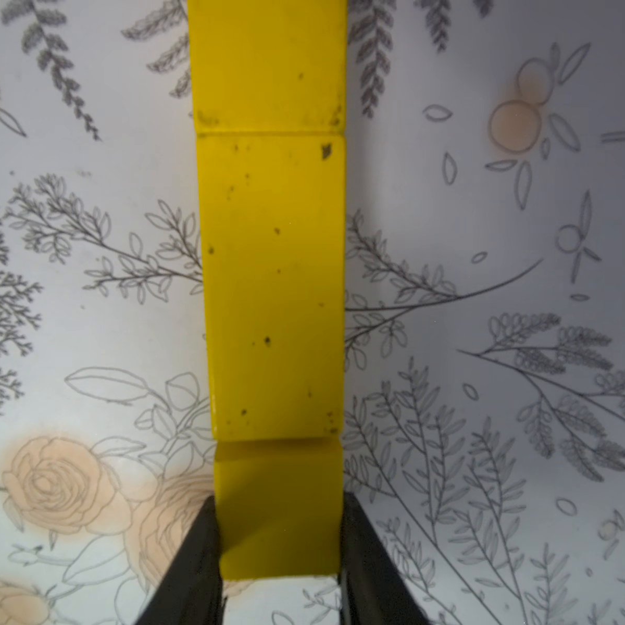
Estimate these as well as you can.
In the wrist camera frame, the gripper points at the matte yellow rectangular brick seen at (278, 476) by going up.
